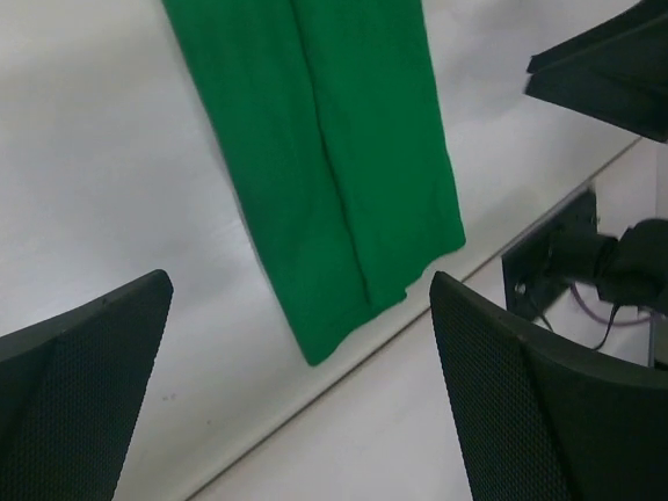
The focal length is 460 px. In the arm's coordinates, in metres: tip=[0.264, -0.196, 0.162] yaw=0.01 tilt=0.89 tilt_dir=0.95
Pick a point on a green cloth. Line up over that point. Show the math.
Green cloth: at (300, 37)
Where the gripper would land: (156, 212)
Offset right in the picture ≈ 0.097 m
Offset up in the picture ≈ 0.107 m
Picture right, in the arm's axes = (cos(yaw), sin(yaw)) = (cos(0.01), sin(0.01)) = (1.000, 0.010)
Picture up, in the arm's axes = (-sin(yaw), cos(yaw)) = (-0.010, 1.000)
Move = offset right · picture right + offset up · picture up = 0.097 · (1.000, 0.010) + 0.107 · (-0.010, 1.000) = (0.096, 0.108) m
New position = tip + move = (0.264, -0.196) + (0.096, 0.108) = (0.360, -0.088) m
Distance to move = √(0.096² + 0.108²) = 0.144 m
Lined up to begin with (within 0.02 m)? 0.144 ≥ 0.02, so no
